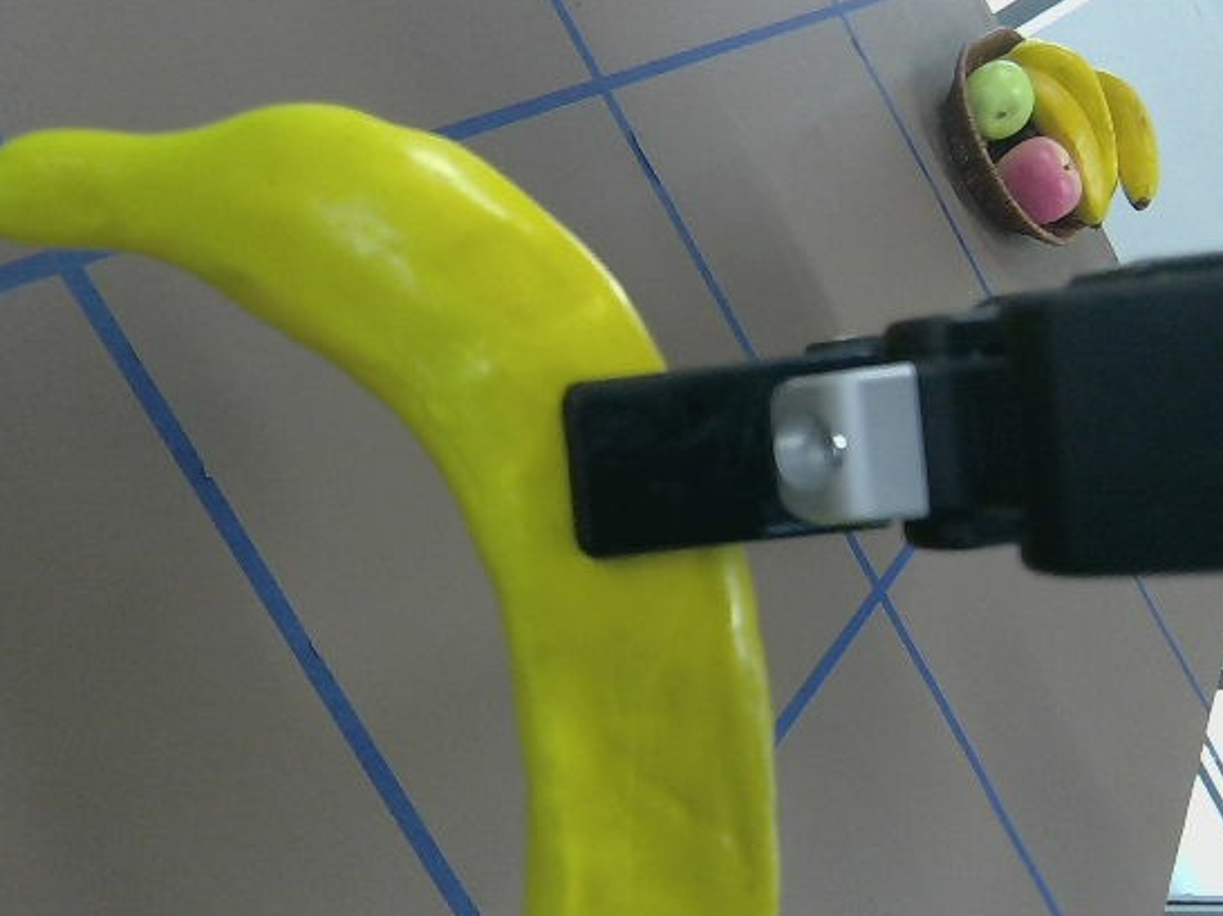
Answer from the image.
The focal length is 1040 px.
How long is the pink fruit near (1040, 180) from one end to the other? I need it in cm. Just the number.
8
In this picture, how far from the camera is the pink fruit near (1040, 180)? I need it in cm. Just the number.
101
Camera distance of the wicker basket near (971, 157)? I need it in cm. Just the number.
102
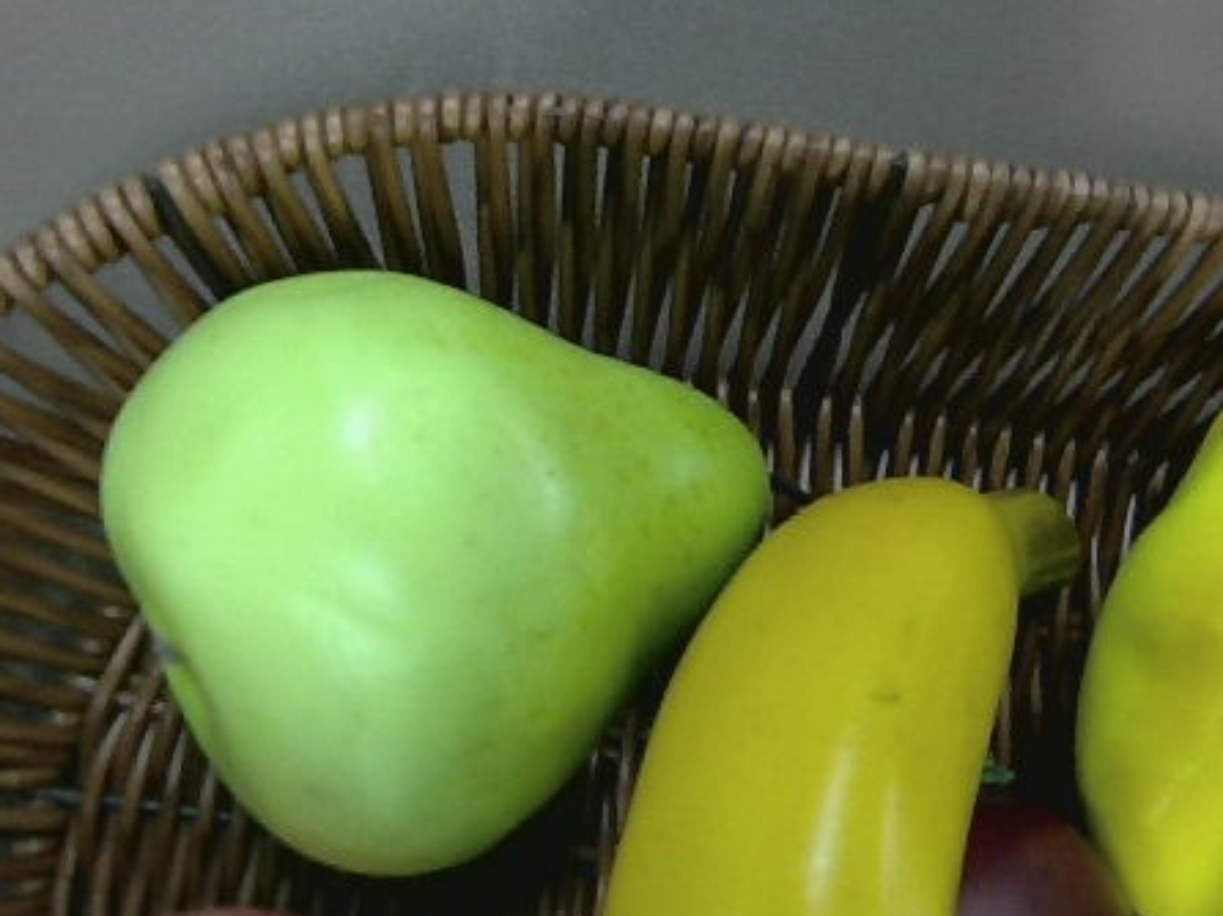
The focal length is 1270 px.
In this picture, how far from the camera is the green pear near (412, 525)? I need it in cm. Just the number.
15
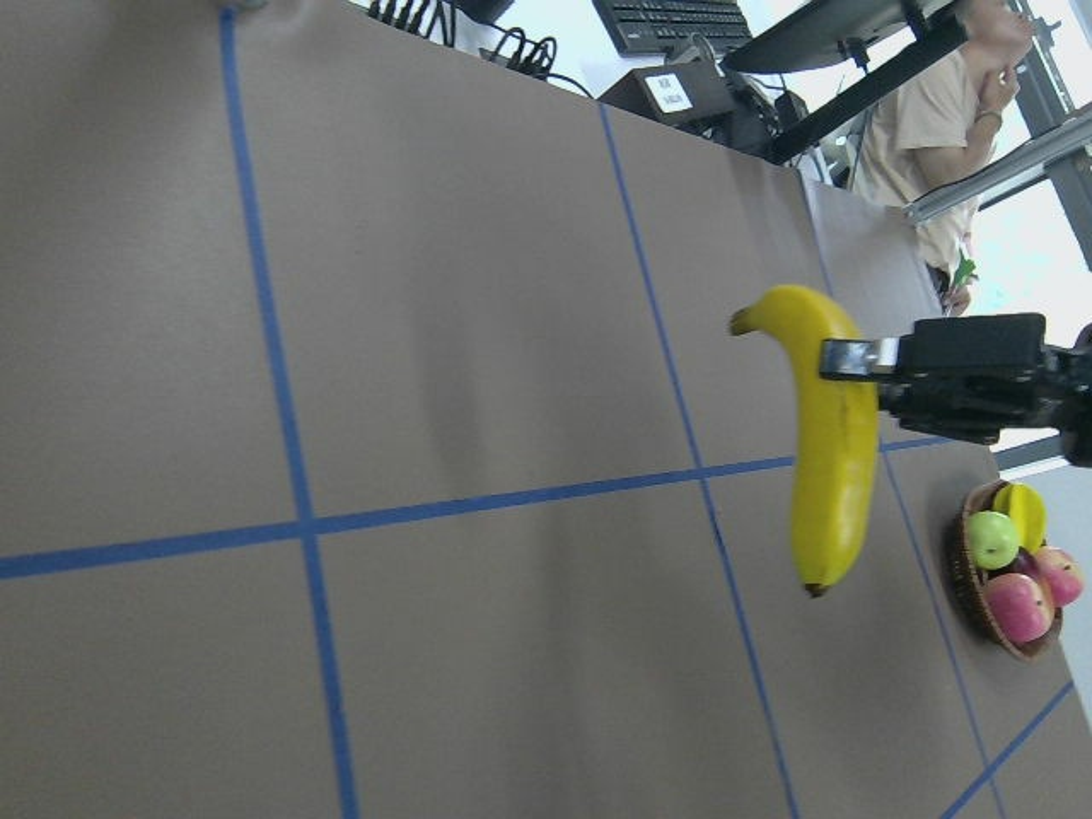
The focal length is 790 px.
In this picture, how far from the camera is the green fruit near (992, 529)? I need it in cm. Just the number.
94
